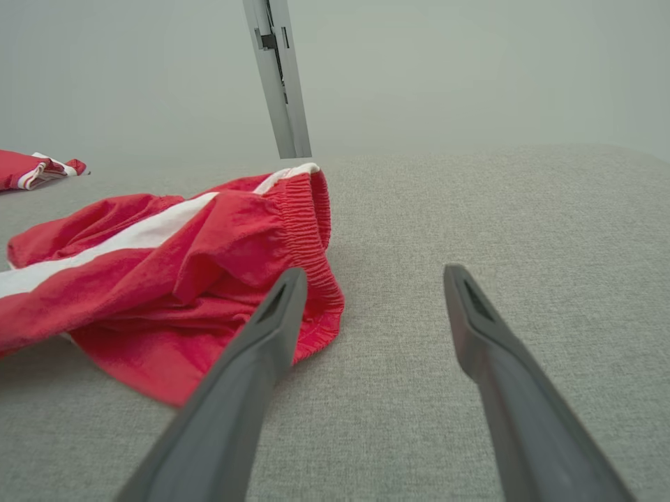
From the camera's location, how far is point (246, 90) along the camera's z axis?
72.0cm

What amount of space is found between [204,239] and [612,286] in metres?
0.25

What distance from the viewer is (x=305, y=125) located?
2.434 feet

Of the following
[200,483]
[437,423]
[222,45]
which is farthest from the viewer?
[222,45]

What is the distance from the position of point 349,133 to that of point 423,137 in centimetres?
16.0

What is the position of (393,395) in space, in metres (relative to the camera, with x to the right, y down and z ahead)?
(0.031, 0.075, 0.177)

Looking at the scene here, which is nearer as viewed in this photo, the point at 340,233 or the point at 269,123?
the point at 340,233

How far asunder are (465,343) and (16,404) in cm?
25.7

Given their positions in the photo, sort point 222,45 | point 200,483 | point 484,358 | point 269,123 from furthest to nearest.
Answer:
point 269,123 > point 222,45 > point 484,358 > point 200,483

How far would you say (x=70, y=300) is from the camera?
0.609ft

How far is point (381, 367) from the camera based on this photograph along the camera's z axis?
0.19 m

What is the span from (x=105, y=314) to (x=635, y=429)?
0.882 ft

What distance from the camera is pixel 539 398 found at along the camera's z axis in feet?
0.20

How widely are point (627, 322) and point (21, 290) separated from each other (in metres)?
0.35

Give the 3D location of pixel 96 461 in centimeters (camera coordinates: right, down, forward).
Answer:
(-11.8, 10.5, 17.4)

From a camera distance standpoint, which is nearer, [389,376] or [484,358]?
[484,358]

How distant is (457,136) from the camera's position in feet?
2.37

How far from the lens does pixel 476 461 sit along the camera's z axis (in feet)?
0.49

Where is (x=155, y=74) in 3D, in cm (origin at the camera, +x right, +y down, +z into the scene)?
(-36.4, -36.0, 71.6)

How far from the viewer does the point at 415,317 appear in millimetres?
212

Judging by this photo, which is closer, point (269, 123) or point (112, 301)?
point (112, 301)

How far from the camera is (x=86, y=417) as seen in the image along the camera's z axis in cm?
19.1

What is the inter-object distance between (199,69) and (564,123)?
2.507ft
